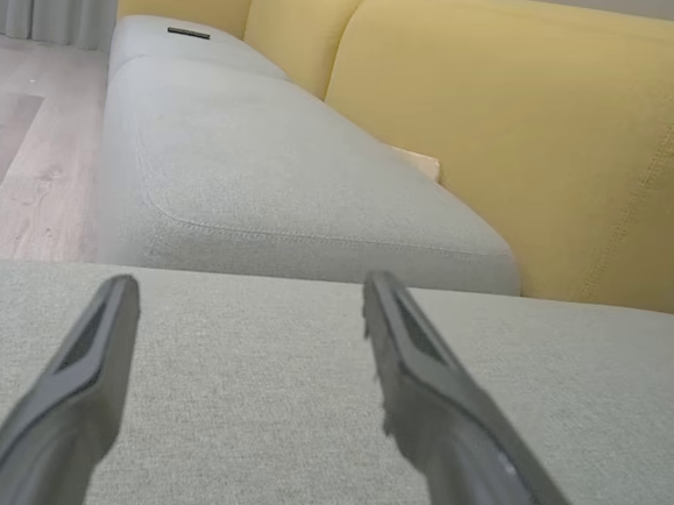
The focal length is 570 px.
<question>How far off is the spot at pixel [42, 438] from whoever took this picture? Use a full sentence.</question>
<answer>Seen from the camera, the spot at pixel [42, 438] lies at a depth of 6.7 cm.</answer>
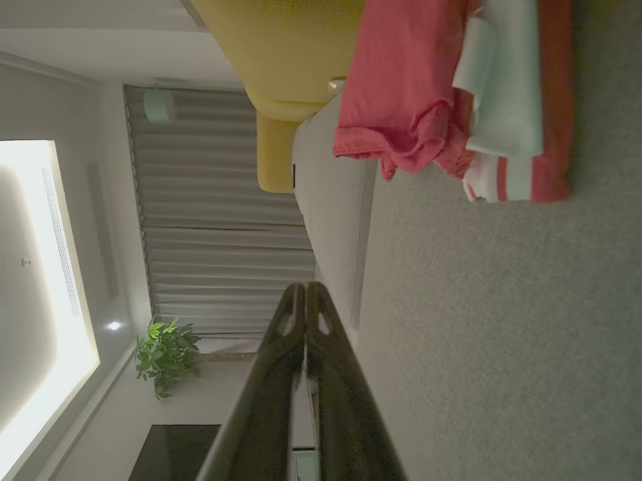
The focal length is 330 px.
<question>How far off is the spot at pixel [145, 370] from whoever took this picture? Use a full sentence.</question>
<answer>Seen from the camera, the spot at pixel [145, 370] lies at a depth of 330.6 cm.</answer>
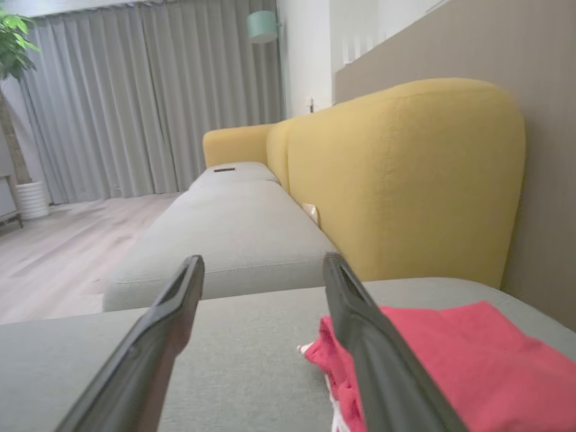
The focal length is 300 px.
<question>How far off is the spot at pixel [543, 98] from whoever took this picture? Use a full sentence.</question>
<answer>Seen from the camera, the spot at pixel [543, 98] lies at a depth of 57.6 cm.</answer>
